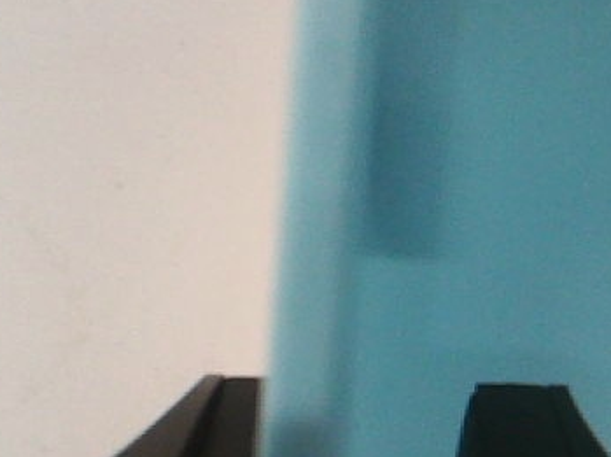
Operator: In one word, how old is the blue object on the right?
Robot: Unknown
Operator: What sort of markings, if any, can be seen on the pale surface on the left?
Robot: It is mostly plain, with a few faint specks.
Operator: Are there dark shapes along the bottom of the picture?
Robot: Yes, two dark shapes poke in from the bottom edge.
Operator: Can you tell me whether the surface at (x=552, y=436) or the surface at (x=314, y=359) is closer to the camera? Answer in a sentence.
Robot: The surface at (x=552, y=436) is closer.
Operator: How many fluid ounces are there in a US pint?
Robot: 16 fluid ounces
